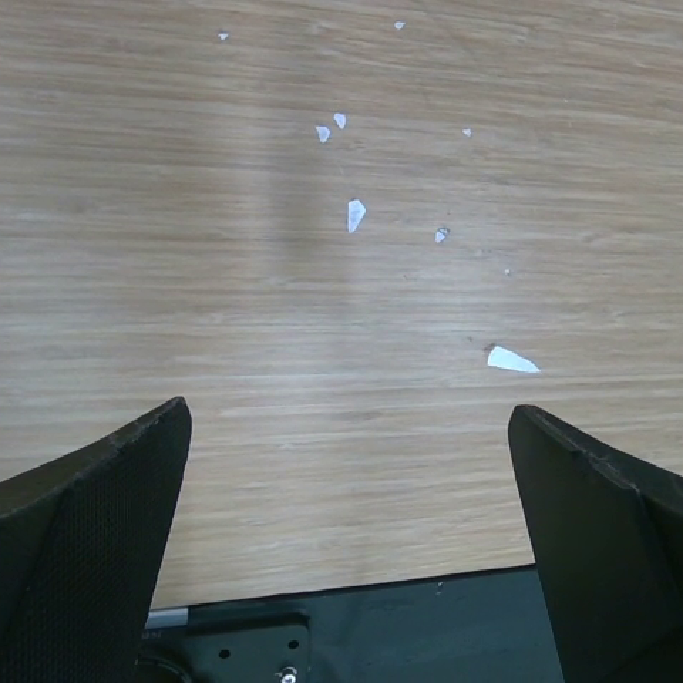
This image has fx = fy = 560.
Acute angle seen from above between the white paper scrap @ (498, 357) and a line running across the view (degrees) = 13 degrees
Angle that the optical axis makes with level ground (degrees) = 71 degrees
